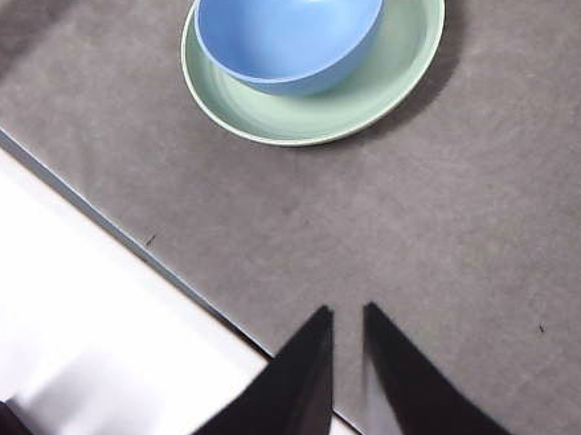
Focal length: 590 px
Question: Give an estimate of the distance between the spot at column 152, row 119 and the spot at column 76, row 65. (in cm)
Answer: approx. 9.9 centimeters

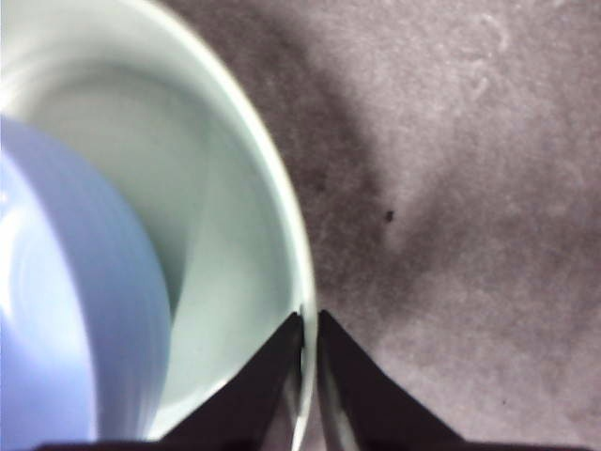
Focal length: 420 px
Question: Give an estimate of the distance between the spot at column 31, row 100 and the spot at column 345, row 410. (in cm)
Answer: approx. 15.8 centimeters

